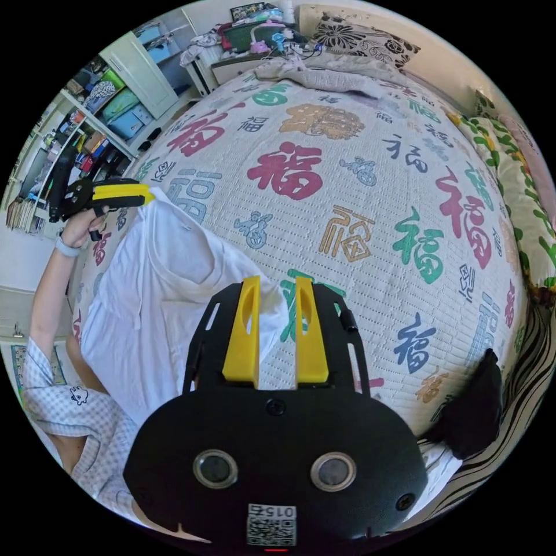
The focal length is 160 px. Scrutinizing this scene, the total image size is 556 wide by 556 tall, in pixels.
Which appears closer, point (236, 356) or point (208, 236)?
point (236, 356)

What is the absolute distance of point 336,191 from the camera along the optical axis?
222 mm

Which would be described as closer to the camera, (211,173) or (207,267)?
(207,267)

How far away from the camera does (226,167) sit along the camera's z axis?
0.849 feet

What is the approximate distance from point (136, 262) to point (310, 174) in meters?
0.36

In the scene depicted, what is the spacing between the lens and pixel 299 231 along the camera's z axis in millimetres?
222

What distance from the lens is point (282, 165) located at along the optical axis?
0.794 ft

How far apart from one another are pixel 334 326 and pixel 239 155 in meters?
0.34

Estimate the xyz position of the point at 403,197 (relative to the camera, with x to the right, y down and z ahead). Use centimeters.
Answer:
(21.0, -14.2, 20.4)

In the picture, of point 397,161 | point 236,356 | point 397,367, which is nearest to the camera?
point 236,356

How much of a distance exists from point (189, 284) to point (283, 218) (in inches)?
6.86

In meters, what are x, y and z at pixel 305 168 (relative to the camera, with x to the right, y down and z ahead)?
(0.045, -0.191, 0.235)

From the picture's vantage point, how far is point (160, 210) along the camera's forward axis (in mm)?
246

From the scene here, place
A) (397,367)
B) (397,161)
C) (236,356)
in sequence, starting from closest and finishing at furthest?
(236,356), (397,367), (397,161)

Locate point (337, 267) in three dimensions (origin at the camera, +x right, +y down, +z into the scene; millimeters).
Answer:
(79, -19, 208)

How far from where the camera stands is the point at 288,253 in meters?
0.22

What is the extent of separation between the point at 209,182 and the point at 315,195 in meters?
0.20

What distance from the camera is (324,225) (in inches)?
8.60

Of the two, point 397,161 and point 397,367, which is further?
point 397,161

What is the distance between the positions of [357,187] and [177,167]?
38.6 cm

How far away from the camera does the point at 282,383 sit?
20.0 centimetres

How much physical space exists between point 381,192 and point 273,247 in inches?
7.91

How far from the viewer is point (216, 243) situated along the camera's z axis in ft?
0.71
